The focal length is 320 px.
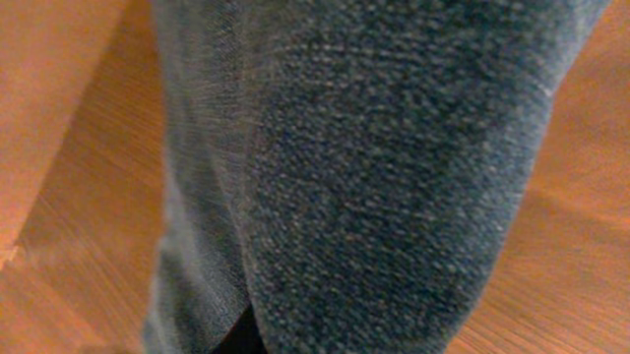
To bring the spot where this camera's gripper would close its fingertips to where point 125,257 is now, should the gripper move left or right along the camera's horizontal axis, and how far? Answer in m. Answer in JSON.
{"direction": "left", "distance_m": 0.176}

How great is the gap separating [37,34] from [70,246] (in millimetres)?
206

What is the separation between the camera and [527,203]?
0.195 m

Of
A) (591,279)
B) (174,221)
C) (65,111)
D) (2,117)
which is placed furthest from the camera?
(65,111)

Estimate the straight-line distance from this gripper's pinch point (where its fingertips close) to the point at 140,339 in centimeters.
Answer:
25.9

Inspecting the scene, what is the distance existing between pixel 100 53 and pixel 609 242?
46.8 centimetres

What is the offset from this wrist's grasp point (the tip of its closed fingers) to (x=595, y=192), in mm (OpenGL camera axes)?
(164, 25, -89)

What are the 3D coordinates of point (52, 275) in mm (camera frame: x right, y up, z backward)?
(-268, -100, -321)

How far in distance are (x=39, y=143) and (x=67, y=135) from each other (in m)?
0.025

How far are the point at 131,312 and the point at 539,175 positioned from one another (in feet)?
1.108

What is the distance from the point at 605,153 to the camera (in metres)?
0.185

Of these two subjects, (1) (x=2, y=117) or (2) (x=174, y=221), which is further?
(1) (x=2, y=117)

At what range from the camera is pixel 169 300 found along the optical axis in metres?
0.264

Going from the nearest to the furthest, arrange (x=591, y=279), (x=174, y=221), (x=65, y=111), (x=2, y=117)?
(x=591, y=279), (x=174, y=221), (x=2, y=117), (x=65, y=111)

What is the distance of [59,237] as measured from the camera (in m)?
0.325

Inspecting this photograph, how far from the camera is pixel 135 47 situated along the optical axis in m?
0.329

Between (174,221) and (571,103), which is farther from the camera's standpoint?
(174,221)

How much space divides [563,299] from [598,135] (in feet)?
0.325

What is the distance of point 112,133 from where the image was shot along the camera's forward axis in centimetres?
32.2

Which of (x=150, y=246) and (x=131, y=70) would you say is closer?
(x=150, y=246)

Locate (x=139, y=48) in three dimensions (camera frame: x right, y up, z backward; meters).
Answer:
(-0.183, 0.133, -0.327)

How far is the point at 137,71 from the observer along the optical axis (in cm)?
32.3

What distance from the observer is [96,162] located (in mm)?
323

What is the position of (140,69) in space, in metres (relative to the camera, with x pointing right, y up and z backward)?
(-0.179, 0.110, -0.322)

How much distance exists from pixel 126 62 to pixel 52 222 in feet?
0.609

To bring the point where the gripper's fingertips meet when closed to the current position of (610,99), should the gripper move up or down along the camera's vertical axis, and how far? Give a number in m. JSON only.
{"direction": "up", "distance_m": 0.080}

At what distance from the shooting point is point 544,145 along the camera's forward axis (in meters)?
0.197
